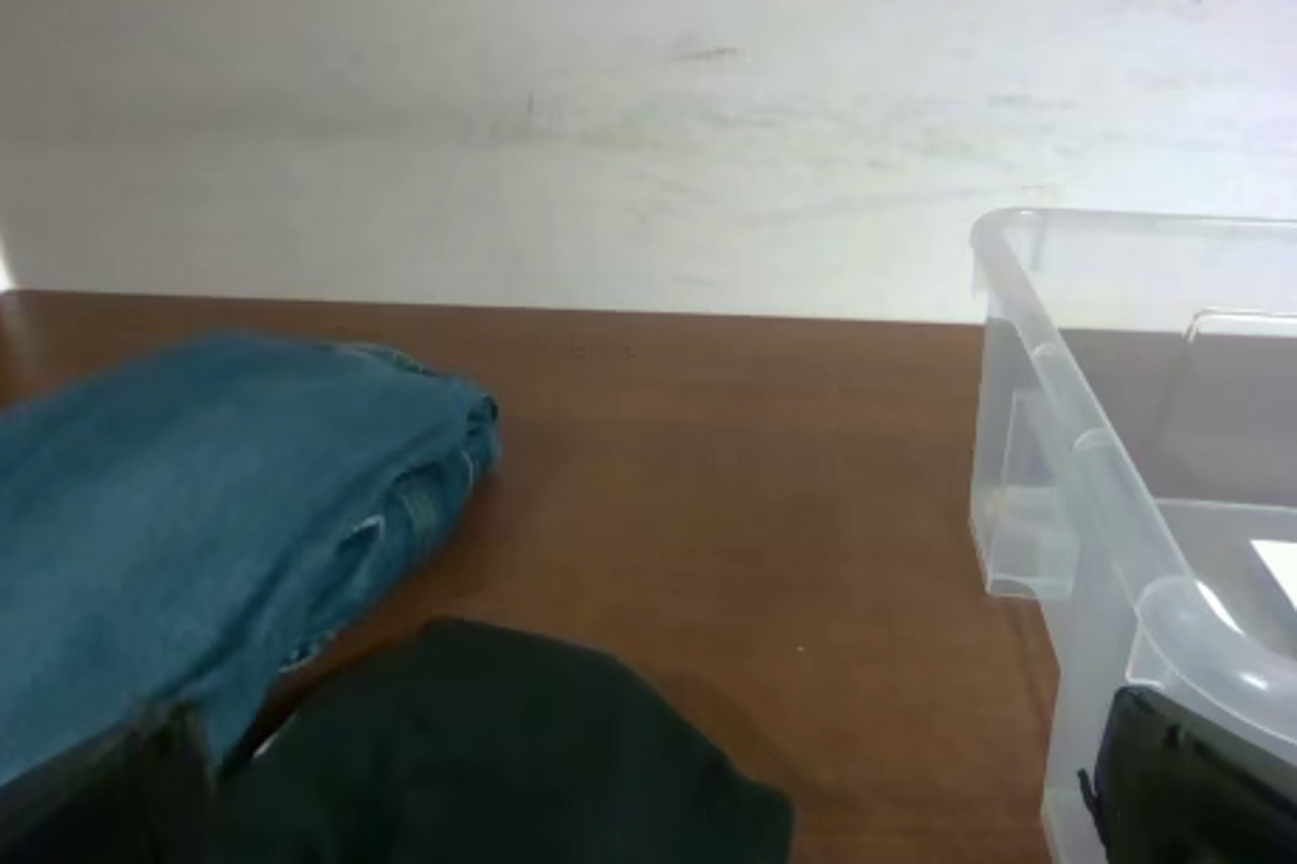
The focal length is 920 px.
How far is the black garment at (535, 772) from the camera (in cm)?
24.9
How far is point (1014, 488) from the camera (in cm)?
34.9
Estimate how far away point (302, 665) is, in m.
0.313
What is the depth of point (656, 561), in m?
0.396
